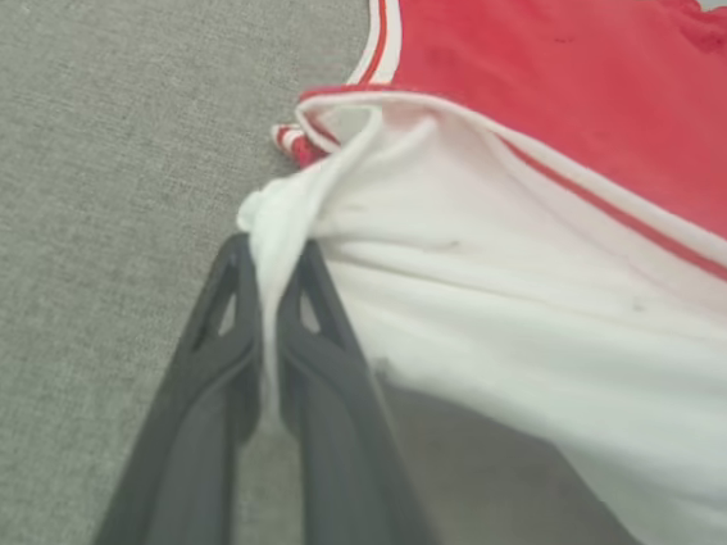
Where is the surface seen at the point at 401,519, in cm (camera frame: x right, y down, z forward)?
(0.3, 2.3, 6.3)

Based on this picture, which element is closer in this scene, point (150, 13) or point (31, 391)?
point (31, 391)

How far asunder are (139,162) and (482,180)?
0.111m

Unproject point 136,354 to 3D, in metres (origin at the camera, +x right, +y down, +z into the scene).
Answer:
(-0.059, 0.021, 0.163)

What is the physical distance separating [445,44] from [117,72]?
0.477 feet

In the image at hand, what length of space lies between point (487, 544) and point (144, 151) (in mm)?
152

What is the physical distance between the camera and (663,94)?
0.995ft

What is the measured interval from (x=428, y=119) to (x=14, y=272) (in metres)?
0.132

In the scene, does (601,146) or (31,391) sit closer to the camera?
(31,391)

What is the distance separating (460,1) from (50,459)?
0.273 m

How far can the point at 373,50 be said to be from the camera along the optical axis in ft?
0.877

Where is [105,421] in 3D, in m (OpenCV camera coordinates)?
(-0.063, 0.036, 0.153)

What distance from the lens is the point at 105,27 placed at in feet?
0.758

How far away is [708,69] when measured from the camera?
33.7cm

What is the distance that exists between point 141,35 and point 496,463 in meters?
0.198

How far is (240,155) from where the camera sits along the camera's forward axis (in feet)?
0.685

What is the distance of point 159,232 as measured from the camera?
0.183m

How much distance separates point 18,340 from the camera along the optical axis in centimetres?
15.5

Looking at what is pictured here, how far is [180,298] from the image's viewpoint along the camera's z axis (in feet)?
0.570

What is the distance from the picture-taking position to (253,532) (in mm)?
151
